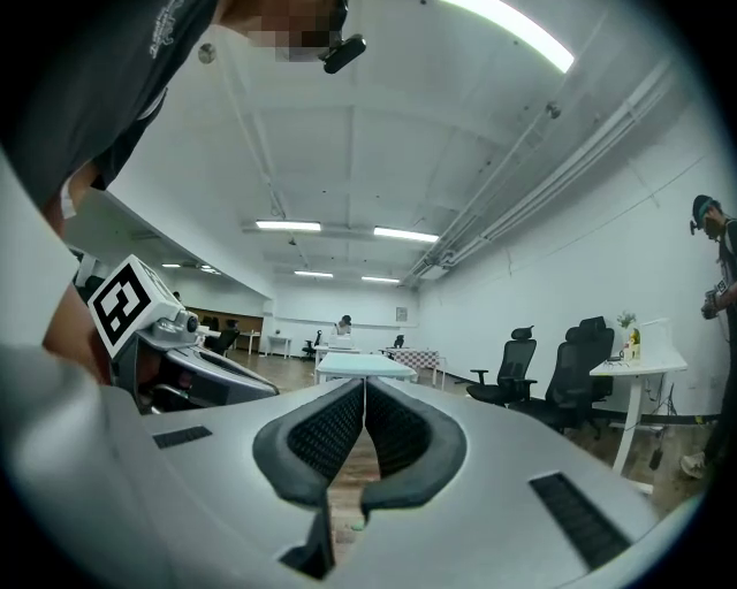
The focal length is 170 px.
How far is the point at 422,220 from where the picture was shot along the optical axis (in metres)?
3.737

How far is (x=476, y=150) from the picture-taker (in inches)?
80.20

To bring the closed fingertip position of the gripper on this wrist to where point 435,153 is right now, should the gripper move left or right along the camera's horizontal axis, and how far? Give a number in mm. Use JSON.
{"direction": "right", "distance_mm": 1148}

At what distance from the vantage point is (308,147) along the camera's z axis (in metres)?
2.244

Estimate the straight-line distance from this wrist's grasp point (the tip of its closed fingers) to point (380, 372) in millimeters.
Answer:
1504

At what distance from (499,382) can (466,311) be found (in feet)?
7.776

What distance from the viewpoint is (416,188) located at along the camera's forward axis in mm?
2937

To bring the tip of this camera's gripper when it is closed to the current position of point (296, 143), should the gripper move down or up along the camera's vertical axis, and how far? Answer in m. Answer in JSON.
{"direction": "up", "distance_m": 2.442}

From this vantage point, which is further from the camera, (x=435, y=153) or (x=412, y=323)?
(x=412, y=323)

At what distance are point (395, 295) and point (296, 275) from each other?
3887 millimetres

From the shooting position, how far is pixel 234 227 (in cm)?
365.3

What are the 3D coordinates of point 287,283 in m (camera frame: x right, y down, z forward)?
(-2.963, -0.365, 6.268)

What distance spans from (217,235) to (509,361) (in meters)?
5.717

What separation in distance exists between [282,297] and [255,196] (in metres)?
3.866

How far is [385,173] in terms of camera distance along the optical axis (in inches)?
106.52

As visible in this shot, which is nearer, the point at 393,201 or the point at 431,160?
the point at 431,160

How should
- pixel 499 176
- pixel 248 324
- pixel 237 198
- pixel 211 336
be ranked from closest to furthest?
pixel 499 176 → pixel 211 336 → pixel 237 198 → pixel 248 324

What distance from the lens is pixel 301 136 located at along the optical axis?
2.041 meters

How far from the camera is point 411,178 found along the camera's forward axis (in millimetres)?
2767

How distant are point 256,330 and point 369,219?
5.272 meters

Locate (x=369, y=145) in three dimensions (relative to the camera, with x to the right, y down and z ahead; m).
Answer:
(0.059, -2.309, 2.231)

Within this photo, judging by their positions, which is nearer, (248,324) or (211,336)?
(211,336)

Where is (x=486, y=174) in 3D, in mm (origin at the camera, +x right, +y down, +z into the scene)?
(2111, -2076, 2311)

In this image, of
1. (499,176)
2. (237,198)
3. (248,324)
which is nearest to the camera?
(499,176)

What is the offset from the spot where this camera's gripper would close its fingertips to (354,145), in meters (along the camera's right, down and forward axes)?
(-0.167, -2.361, 2.121)

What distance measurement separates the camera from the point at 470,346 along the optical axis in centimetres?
350.6

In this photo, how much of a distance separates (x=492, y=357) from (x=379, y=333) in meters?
4.023
